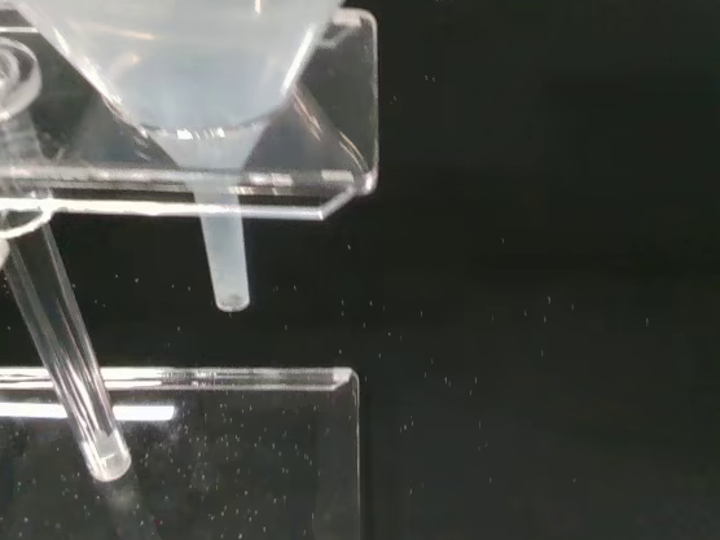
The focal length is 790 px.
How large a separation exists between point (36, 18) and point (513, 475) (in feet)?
0.828

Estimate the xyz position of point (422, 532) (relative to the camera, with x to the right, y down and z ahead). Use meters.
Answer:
(0.025, 0.103, 0.309)

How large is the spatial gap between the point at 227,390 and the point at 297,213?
0.634 feet

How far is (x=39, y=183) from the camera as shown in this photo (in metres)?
0.173

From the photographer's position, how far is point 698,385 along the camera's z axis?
362 mm

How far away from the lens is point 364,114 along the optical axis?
187mm

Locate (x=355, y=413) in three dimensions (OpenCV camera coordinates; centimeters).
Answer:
(-0.2, 6.3, 34.4)

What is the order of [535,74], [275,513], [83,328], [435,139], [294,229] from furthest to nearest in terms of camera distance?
[535,74], [435,139], [294,229], [275,513], [83,328]

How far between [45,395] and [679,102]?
42.4 centimetres

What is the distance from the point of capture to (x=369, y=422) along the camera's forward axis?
344mm

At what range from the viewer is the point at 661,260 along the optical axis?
16.50 inches

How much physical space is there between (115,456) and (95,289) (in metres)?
0.110

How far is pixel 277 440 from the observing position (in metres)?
0.333

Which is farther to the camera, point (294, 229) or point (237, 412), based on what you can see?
point (294, 229)

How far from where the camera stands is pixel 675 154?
1.593 ft

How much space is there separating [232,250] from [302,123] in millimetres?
52

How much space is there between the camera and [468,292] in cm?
40.0

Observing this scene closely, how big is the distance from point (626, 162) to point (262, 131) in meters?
0.351

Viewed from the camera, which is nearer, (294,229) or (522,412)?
(522,412)

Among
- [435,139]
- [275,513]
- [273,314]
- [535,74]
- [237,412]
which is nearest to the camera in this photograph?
[275,513]

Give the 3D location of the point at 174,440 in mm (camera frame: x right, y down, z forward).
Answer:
(-77, 71, 332)

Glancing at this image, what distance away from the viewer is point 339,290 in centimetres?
39.8

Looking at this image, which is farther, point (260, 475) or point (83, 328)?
point (260, 475)
